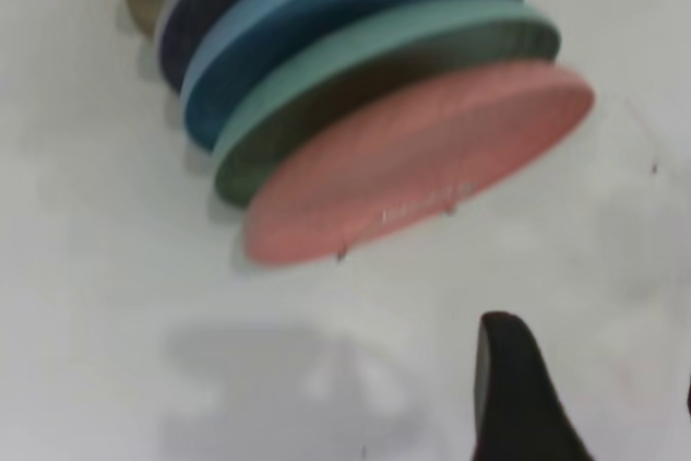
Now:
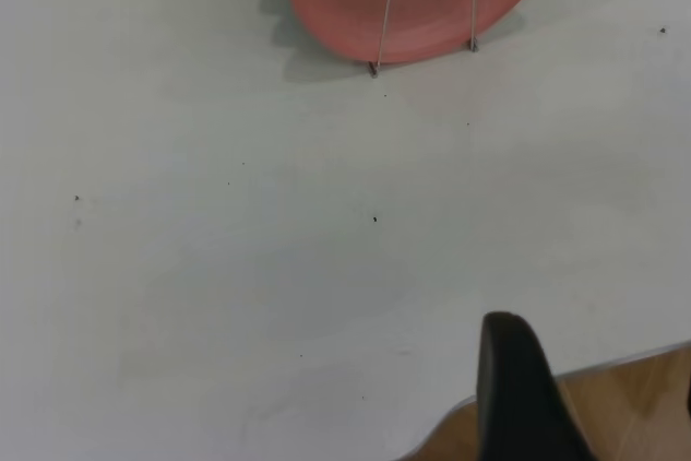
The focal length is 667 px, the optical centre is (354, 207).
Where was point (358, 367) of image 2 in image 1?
out of view
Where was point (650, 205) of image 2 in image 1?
[641, 420]
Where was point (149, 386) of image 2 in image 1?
out of view
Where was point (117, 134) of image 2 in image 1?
[31, 392]
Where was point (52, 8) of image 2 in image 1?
out of view
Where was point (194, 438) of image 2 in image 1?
out of view
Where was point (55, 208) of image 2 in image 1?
out of view
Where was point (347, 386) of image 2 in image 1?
out of view
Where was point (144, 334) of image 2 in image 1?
out of view
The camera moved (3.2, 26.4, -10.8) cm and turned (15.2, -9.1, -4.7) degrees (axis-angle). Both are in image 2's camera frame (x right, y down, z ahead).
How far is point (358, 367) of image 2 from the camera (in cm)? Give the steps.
In image 1: out of view, so can't triangulate
Depth by eye ≈ 41.7 cm
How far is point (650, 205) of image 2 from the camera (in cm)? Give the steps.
In image 1: (641, 420)
Lens distortion: small
Without the rotation = (641, 420) rotated by (-15.2, 9.1, 4.7) degrees = (801, 708)
Shift in y = 708 - 205 = 503 px
Pixels from centre = 708 - 207 = 501 px
Depth = (focal length · move down - pixels from centre · move ahead) / shift = (667 · 26.4 - 501 · (-10.8)) / 503 = (17608.8 - (-5410.8)) / 503 = 23019.6 / 503 = 45.8 cm
